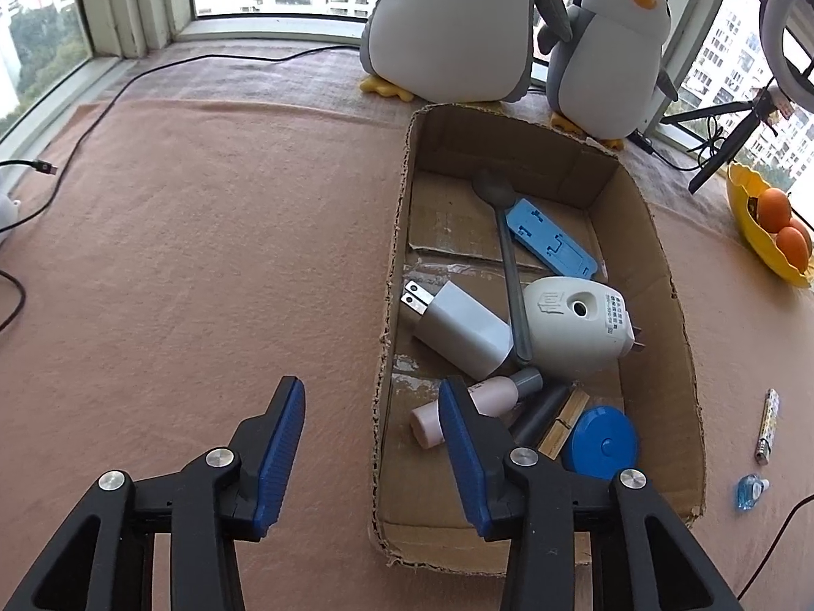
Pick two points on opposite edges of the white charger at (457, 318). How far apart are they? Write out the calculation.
Real span ≈ 3.4 cm
Endpoints: (434, 350), (473, 297)
Span in pixels = √((473 - 434)² + (350 - 297)²) = 66 px
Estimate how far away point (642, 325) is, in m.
0.20
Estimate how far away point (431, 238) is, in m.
0.24
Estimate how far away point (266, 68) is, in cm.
36.4
